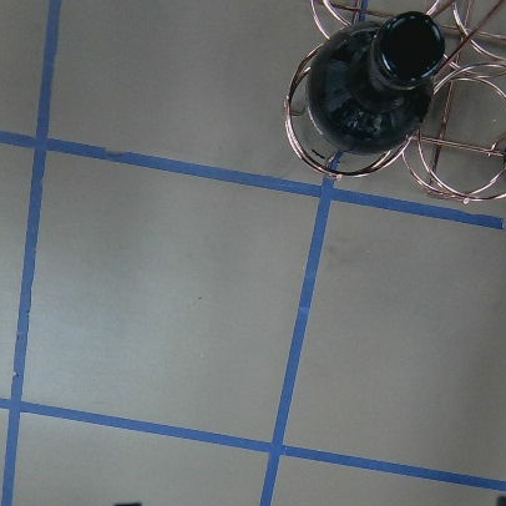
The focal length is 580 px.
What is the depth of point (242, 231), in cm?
49.4
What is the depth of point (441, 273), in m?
0.50
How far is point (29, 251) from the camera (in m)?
0.50
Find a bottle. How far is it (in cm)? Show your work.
Position in the image: (354, 74)
Edge pixels: (311, 69), (431, 91)
Size in the image = √((431 − 311)² + (91 − 69)²) = 122 px
Physical size ≈ 6.7 cm
Distance = focal length × physical size / size in the image = 580 × 6.7 / 122 = 31.9 cm
